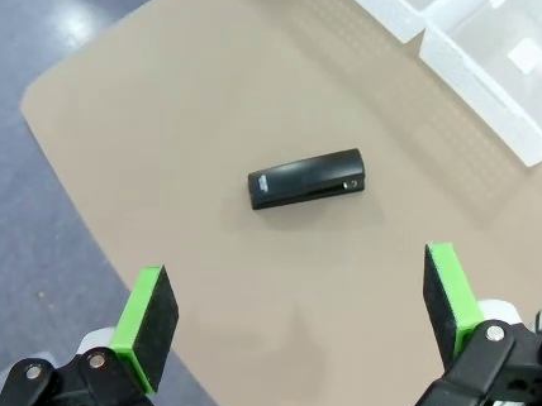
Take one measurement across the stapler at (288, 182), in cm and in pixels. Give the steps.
True size ≈ 11.4 cm
Endpoints: (248, 191), (364, 168)
Size in pixels = √((364 − 248)² + (191 − 168)²) = 118 px
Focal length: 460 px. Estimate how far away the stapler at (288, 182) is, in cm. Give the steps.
Distance = focal length × true size ÷ size in pixels = 460 × 11.4 ÷ 118 = 44.4 cm
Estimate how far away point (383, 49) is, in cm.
54.6
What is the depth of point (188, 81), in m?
0.533
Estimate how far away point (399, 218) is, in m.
0.465
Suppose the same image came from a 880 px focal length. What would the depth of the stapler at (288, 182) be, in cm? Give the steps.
Distance = focal length × true size ÷ size in pixels = 880 × 11.4 ÷ 118 = 85.0 cm
